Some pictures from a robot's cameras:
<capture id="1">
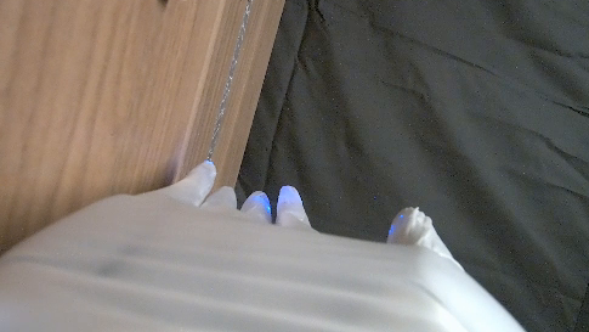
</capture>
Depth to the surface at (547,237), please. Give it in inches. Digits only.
24.3
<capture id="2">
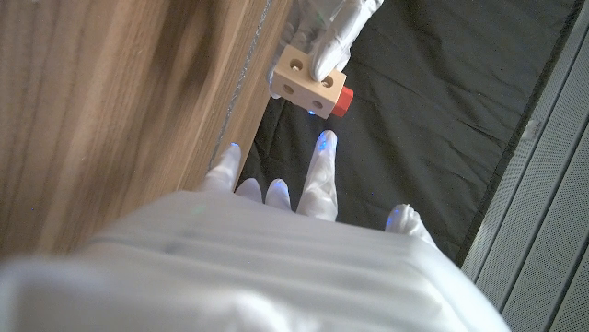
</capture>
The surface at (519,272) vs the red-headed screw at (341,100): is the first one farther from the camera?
yes
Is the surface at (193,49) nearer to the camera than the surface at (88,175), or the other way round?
surface at (88,175)
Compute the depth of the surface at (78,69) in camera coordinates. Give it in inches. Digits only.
5.9
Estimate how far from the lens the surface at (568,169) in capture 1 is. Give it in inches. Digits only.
24.2
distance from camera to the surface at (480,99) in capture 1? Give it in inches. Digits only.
23.4
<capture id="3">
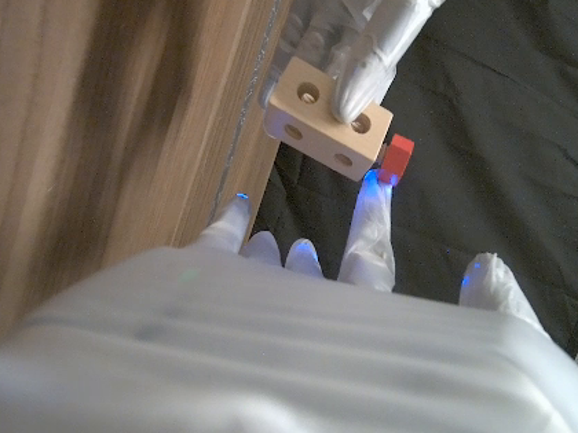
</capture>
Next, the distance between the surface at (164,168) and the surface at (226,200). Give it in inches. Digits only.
7.1
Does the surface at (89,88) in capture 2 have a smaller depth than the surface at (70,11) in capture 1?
no
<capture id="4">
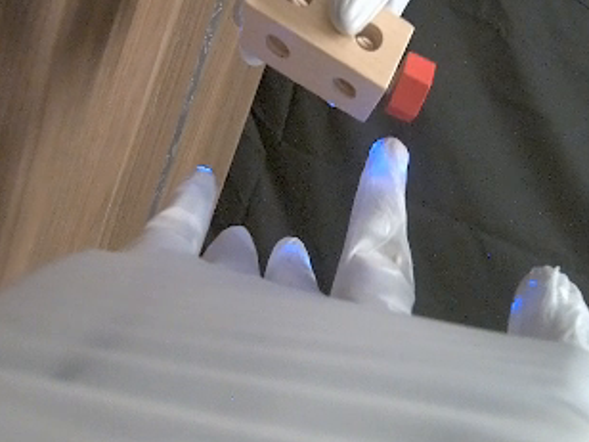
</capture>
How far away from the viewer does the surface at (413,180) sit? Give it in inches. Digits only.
26.9
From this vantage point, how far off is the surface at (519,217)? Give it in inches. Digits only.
26.7
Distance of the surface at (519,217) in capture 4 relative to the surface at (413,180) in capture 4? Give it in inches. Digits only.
7.4
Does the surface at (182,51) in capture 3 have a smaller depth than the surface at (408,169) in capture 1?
yes
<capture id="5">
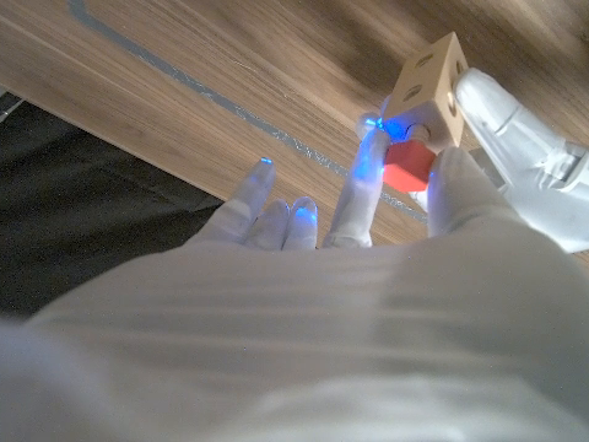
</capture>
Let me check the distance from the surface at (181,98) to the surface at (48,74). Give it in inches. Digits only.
8.5
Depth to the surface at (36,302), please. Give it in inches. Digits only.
17.7
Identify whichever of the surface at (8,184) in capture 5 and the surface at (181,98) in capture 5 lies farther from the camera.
surface at (8,184) in capture 5
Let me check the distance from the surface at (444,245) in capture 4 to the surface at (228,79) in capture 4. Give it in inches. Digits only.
16.6
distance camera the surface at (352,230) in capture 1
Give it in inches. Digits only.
22.5
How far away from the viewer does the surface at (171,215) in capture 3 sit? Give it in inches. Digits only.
13.5
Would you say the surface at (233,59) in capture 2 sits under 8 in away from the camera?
no
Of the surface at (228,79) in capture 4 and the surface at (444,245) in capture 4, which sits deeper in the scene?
surface at (444,245) in capture 4
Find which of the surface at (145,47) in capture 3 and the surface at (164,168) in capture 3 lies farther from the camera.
surface at (164,168) in capture 3
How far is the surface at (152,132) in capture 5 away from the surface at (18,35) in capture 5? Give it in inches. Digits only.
7.0
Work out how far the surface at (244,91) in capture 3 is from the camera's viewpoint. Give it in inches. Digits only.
16.0
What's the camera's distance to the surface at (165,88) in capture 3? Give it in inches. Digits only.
10.4
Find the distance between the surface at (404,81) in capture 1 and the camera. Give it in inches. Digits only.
22.6
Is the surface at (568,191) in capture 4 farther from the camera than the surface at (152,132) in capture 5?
yes
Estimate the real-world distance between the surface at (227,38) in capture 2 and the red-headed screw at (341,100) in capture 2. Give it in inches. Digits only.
9.1
